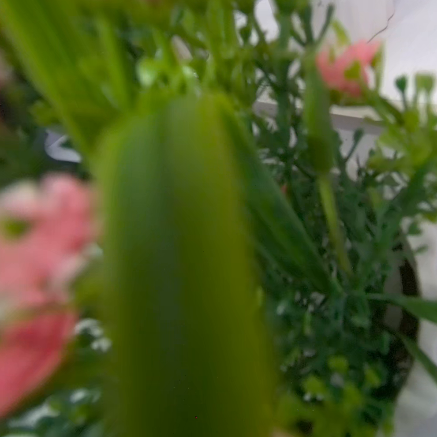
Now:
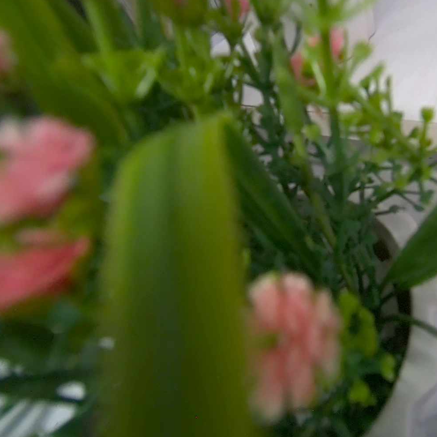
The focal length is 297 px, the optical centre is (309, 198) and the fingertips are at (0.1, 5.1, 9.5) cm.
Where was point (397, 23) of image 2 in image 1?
[415, 3]
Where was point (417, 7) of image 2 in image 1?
out of view
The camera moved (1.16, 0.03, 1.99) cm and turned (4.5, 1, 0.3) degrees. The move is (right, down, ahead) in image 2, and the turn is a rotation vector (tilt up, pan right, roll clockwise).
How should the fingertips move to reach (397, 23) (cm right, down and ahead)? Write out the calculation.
In image 1: (415, 3)
Lens distortion: small, but non-square pixels can throw off triangulation
Depth by eye ~ 22.3 cm
Right of the camera ~ 6.6 cm
Down from the camera ~ -12.2 cm
From the fingertips = (right, down, depth) - fingertips = (6.6, -12.2, 22.3) - (0.1, 5.1, 9.5) = (6.5, -17.3, 12.8) cm
Is that point where the fingertips would close? no
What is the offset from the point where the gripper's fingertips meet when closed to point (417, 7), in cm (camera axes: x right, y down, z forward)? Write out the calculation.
In image 1: out of view, so can't triangulate
Depth by eye ~ 23.2 cm
Right of the camera ~ 8.4 cm
Down from the camera ~ -13.9 cm
From the fingertips = (right, down, depth) - fingertips = (8.4, -13.9, 23.2) - (0.1, 5.1, 9.5) = (8.3, -19.0, 13.7) cm
Is that point where the fingertips would close? no
